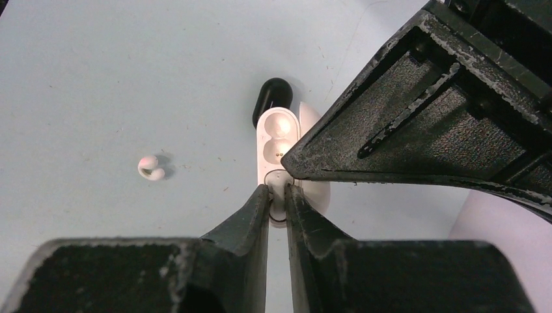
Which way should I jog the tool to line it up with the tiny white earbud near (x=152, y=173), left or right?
Left.

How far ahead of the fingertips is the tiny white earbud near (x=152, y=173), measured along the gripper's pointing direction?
Approximately 9.2 centimeters.

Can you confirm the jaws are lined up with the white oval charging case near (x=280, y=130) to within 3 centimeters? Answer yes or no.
Yes.

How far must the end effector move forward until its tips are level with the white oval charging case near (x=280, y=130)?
Approximately 2.9 centimeters.

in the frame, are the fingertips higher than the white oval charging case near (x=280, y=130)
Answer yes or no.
No.

